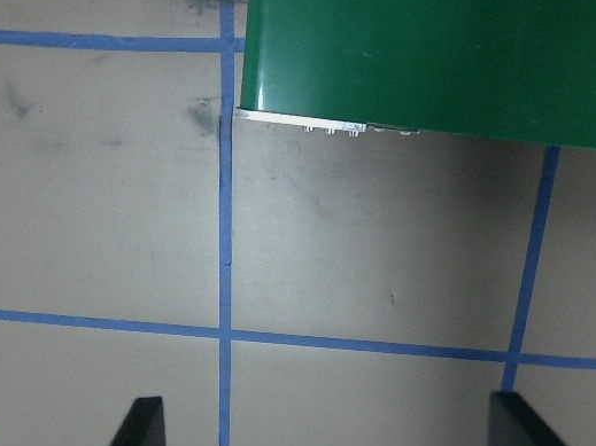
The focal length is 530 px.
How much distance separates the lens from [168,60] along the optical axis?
39.1cm

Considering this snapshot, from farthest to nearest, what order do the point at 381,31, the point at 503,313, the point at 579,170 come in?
1. the point at 503,313
2. the point at 579,170
3. the point at 381,31

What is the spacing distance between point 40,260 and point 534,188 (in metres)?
0.404

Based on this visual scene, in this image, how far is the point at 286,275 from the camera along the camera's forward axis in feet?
1.439

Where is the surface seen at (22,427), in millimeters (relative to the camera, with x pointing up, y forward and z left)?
(-197, 505, 265)

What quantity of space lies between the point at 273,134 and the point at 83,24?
6.42 inches

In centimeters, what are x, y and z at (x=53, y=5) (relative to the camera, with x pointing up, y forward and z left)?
(16.1, 38.4, 18.1)

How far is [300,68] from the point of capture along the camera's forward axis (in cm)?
31.1

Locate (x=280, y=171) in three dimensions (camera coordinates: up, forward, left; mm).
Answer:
(40, 412, 13)

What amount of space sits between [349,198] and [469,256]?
4.13 inches

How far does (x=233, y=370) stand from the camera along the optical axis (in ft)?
1.542

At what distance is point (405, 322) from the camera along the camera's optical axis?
444mm

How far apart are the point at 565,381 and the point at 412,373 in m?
0.125

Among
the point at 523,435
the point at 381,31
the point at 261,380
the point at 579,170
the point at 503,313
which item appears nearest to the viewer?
the point at 523,435

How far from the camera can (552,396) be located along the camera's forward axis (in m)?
0.456

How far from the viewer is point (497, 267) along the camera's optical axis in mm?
424

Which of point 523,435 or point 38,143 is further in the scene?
point 38,143

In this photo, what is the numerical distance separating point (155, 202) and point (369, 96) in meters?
0.202

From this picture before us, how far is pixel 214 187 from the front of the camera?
419mm

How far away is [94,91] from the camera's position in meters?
0.402

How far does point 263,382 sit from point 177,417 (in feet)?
0.300

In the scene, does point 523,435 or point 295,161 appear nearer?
point 523,435

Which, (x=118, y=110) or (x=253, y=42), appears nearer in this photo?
(x=253, y=42)
